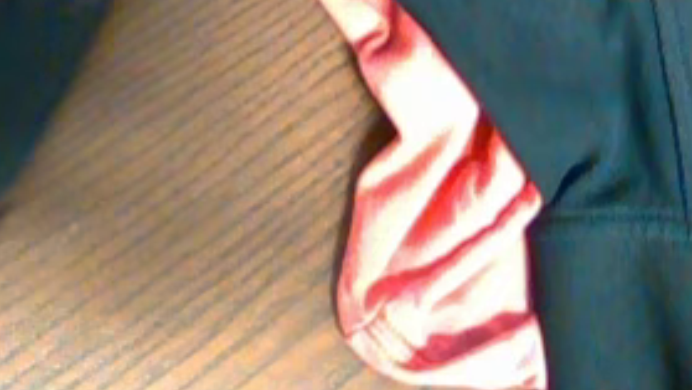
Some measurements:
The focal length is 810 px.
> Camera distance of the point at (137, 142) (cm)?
22.5 cm.
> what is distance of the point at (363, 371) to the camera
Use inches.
9.4 in.
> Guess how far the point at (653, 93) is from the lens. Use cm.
24.0 cm.
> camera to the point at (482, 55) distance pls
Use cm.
23.3 cm.
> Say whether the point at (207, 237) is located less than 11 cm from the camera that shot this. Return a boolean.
False
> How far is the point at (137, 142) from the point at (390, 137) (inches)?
3.0 in.
